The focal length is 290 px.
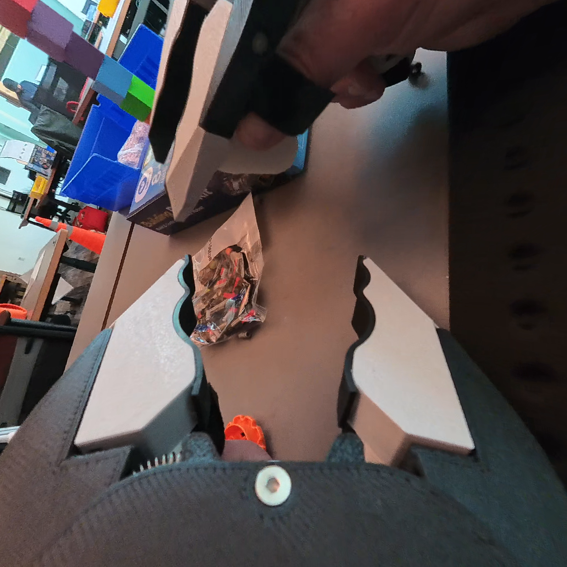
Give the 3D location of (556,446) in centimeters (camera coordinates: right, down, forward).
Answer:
(8.3, 5.0, 8.9)

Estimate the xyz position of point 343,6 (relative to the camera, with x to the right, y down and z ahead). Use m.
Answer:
(0.020, -0.093, 0.098)

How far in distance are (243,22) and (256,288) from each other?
0.513 ft

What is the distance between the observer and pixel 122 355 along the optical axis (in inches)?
3.05

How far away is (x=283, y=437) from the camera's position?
0.580ft

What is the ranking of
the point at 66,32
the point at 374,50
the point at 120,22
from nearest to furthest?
the point at 374,50 < the point at 66,32 < the point at 120,22

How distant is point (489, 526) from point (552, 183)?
0.117 m

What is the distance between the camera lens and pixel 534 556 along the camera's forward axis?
0.045 meters

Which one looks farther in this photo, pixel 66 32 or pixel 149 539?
pixel 66 32

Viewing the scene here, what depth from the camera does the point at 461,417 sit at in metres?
0.065

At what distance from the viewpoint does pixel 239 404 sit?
210 mm

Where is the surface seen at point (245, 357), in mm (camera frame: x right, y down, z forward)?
(-30, 58, 219)

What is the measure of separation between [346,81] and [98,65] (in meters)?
0.249

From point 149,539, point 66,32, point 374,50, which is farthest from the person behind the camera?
point 66,32

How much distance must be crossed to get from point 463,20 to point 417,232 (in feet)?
0.282

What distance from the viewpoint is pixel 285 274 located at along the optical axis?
8.54 inches

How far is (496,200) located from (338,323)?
0.316ft

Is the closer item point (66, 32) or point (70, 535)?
point (70, 535)

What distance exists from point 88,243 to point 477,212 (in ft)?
11.568

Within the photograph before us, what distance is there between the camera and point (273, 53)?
0.100 m

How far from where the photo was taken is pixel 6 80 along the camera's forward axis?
432.4 cm

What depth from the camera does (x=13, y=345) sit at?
112.2 centimetres
